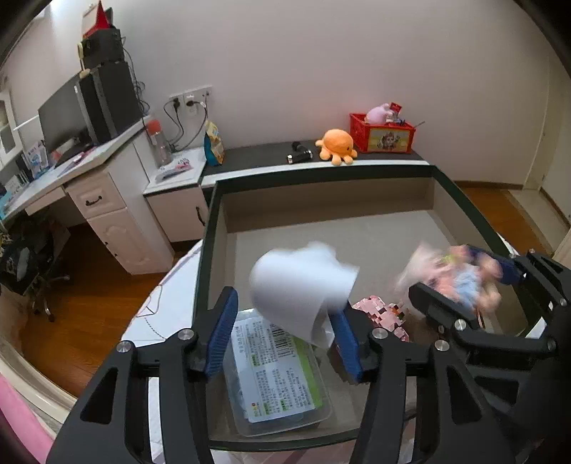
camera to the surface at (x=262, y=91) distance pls 939 mm
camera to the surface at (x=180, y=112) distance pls 943 mm
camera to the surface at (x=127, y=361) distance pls 55 mm
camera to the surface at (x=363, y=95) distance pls 972 mm
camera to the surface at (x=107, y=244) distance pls 859 mm
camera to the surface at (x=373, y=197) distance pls 242 mm
